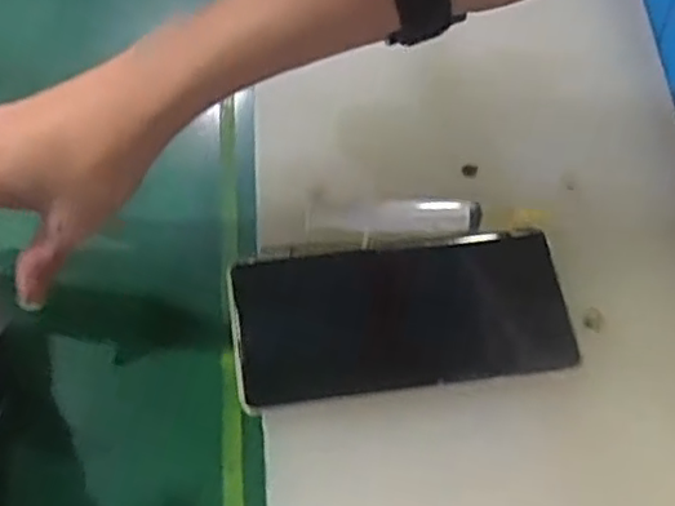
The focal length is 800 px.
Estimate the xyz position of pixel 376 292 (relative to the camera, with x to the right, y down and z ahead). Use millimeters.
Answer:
(19, 19, 394)

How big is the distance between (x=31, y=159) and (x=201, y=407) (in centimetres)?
15.8

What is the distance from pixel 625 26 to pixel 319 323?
237 millimetres

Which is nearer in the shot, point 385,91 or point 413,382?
point 413,382

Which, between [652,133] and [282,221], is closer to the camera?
[282,221]

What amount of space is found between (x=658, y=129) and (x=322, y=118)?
0.608 feet

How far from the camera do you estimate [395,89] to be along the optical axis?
447 millimetres

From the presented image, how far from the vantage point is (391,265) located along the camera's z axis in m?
0.403

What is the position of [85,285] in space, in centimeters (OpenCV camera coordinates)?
(-14.6, 1.9, 45.3)

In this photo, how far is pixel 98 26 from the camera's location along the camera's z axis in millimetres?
544

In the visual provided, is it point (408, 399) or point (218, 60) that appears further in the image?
point (408, 399)

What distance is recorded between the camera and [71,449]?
0.404 m

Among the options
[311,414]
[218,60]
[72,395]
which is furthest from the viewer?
[72,395]

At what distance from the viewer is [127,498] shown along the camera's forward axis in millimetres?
395

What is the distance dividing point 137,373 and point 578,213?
0.821 ft

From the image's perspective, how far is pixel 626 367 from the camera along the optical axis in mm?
398

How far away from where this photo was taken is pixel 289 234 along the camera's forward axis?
0.407m

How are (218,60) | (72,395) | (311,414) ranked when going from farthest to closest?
1. (72,395)
2. (311,414)
3. (218,60)

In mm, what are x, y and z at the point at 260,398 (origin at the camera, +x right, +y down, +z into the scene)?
(-36, 67, 368)

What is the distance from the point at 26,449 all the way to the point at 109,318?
0.272 feet

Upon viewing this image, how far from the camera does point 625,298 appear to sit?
0.406 metres

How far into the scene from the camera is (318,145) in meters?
0.437

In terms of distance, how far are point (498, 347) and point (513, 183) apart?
0.101 metres
